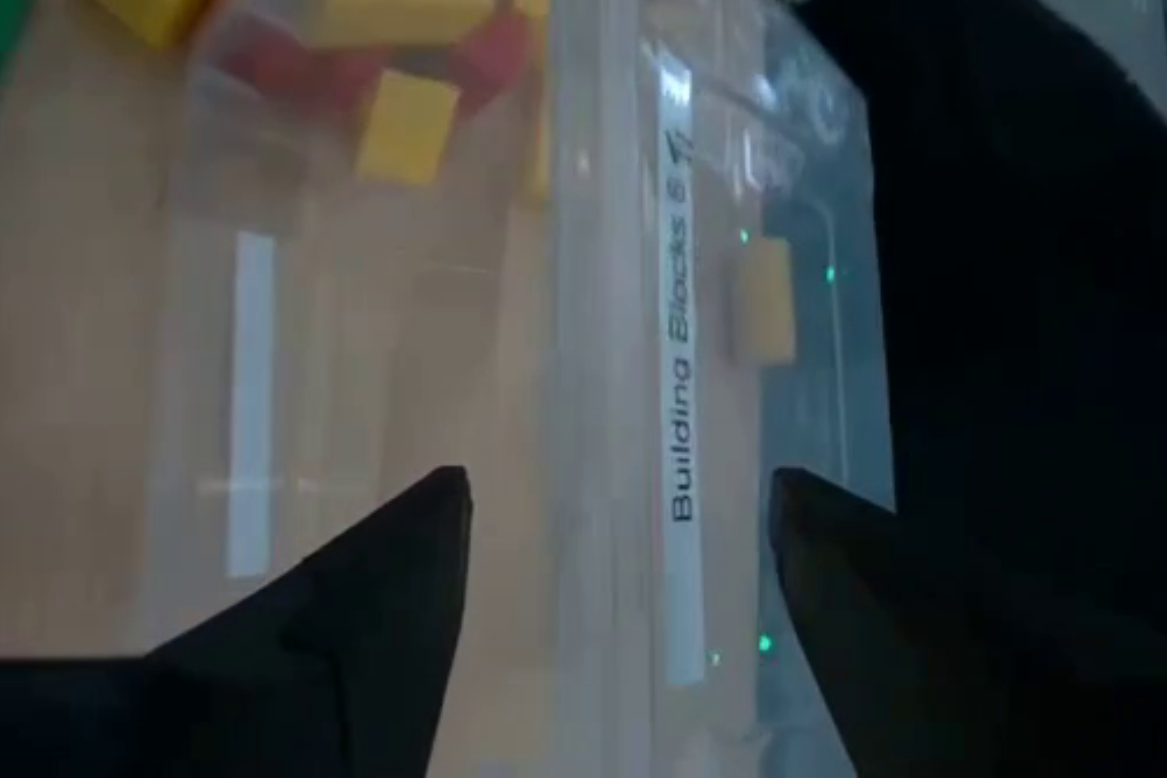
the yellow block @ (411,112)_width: 3.3 centimeters
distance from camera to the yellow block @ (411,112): 28.7 centimeters
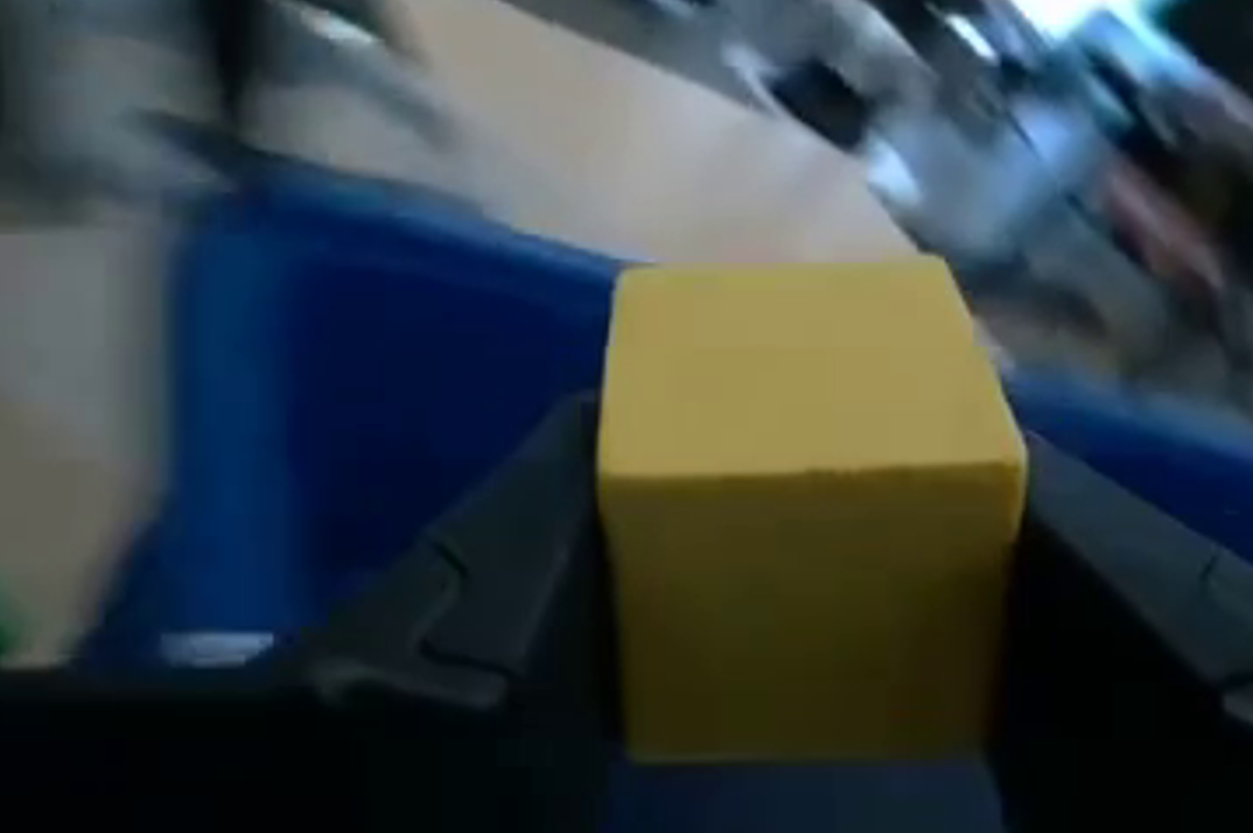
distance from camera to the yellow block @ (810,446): 8.3 centimeters
